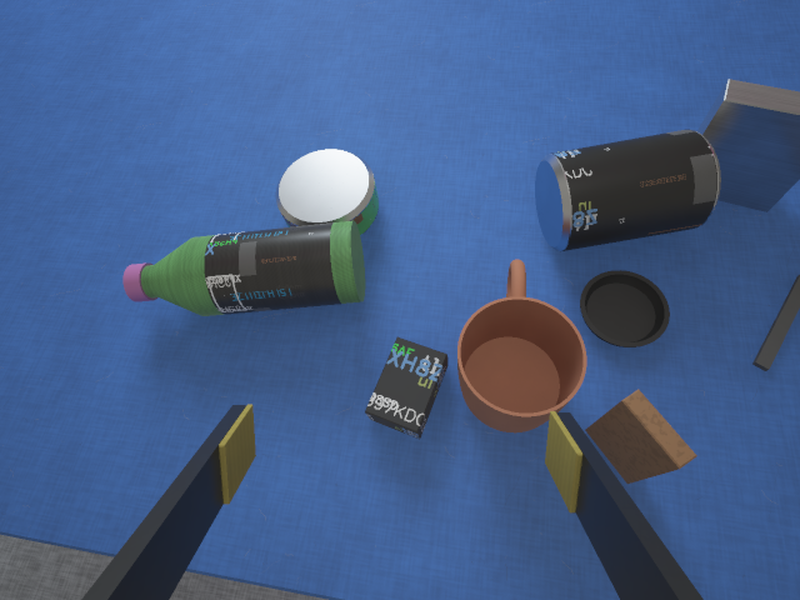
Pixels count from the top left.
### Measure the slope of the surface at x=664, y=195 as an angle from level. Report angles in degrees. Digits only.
47

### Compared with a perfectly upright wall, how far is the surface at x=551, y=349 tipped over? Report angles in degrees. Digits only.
5

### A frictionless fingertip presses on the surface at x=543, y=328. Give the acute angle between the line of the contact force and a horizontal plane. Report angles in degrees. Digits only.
2

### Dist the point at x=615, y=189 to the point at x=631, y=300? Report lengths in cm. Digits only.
8.8

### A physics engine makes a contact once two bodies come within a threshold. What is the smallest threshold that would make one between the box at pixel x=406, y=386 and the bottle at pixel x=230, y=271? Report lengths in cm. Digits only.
4.1

